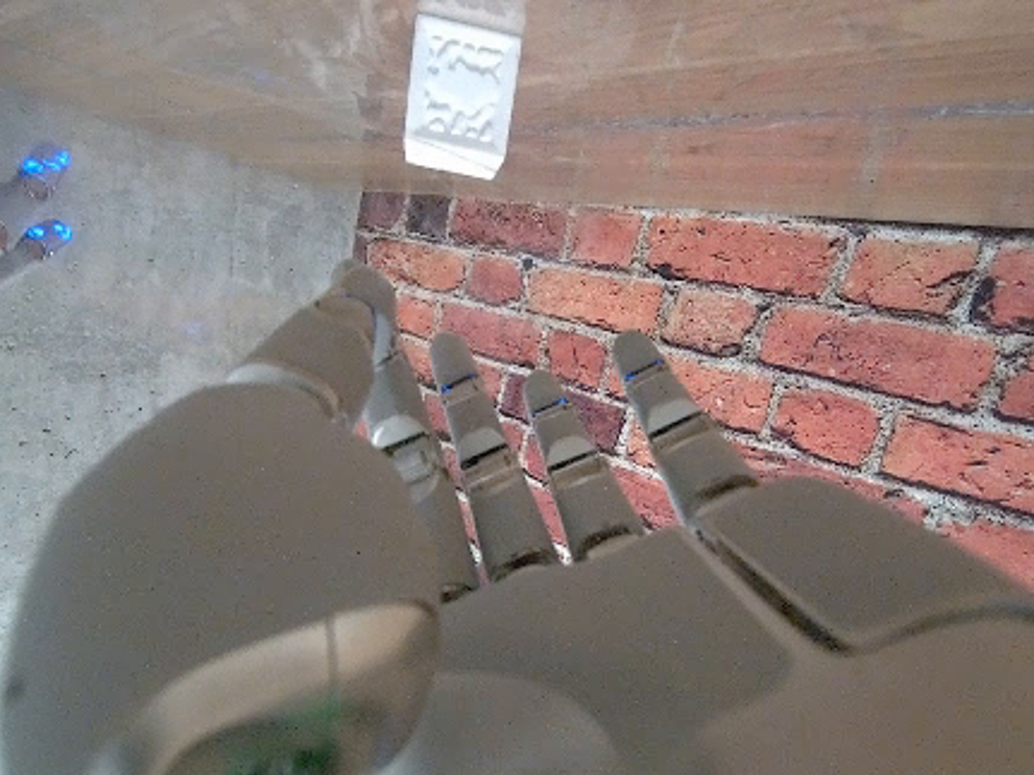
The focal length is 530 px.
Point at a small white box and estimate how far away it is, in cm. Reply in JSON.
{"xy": [464, 89], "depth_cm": 26.9}
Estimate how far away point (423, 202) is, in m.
0.81
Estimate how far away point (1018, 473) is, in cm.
45.2
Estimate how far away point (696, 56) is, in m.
0.25
